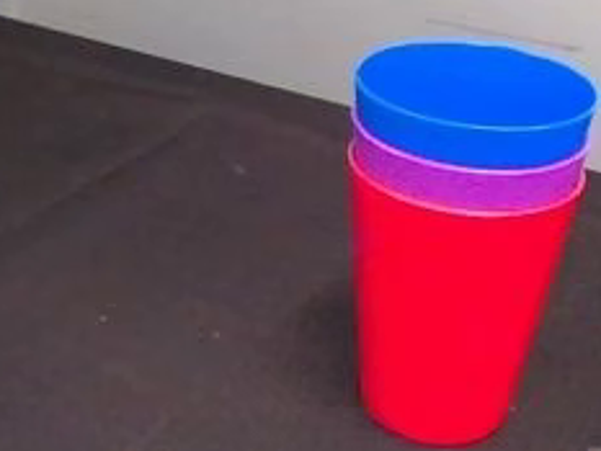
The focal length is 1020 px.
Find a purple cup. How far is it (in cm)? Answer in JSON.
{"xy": [432, 184], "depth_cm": 25.1}
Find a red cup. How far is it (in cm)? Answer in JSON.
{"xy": [452, 282], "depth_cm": 26.0}
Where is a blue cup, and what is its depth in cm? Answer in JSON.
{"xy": [465, 88], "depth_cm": 29.0}
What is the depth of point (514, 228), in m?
0.251
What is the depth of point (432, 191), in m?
0.251
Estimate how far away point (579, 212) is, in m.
0.425
